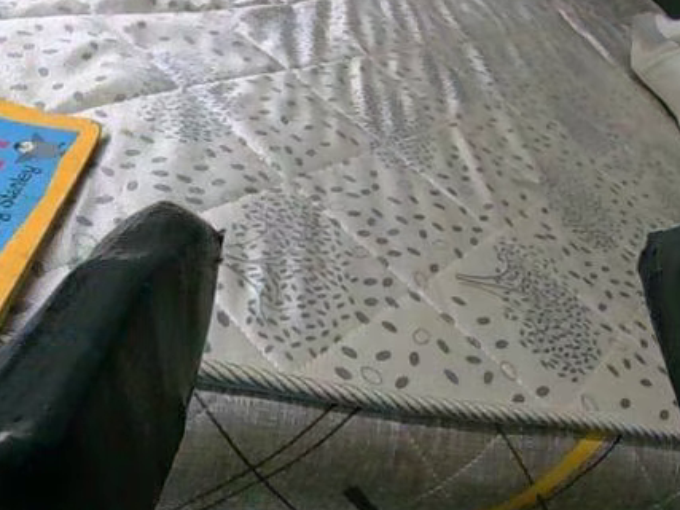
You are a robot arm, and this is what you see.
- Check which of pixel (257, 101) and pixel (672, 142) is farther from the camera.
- Pixel (672, 142)
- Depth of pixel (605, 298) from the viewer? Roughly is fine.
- 42cm
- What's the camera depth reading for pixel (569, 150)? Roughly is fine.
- 58cm
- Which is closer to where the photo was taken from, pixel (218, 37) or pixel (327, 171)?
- Pixel (327, 171)
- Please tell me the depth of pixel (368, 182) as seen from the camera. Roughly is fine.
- 42cm
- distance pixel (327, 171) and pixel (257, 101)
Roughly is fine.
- 8cm
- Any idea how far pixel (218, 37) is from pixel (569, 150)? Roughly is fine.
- 33cm
